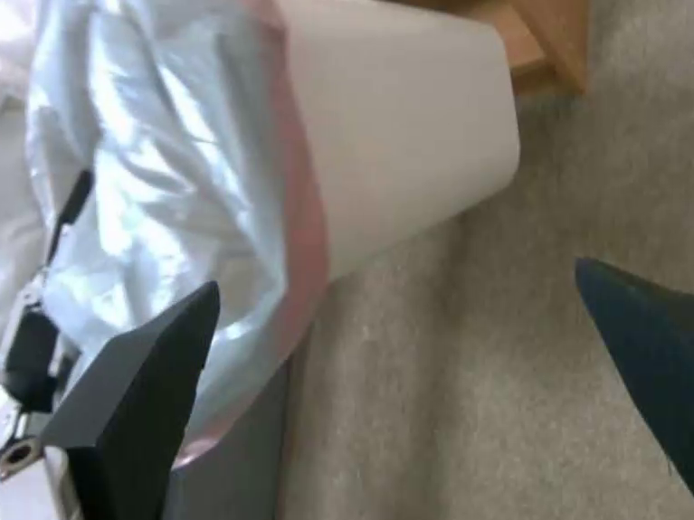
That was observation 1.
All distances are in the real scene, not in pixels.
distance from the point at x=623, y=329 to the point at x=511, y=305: 40.5 cm
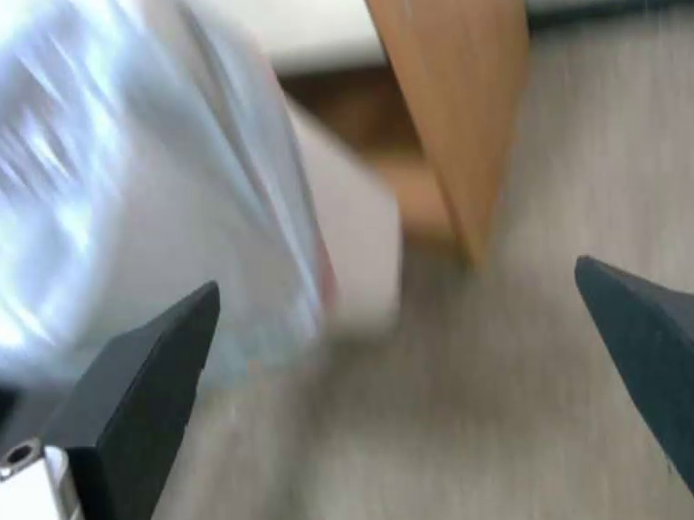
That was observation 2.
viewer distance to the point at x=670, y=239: 46.9 cm
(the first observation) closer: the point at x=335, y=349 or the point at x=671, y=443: the point at x=671, y=443
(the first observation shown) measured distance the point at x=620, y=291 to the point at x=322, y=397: 62.0 cm
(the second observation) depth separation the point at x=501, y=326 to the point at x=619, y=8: 9.1 cm
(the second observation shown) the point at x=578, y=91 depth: 59.5 cm
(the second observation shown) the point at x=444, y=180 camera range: 46.2 cm
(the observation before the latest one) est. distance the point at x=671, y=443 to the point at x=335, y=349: 61.3 cm
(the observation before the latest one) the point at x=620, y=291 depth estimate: 10.2 cm
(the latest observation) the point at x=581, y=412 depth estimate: 43.6 cm
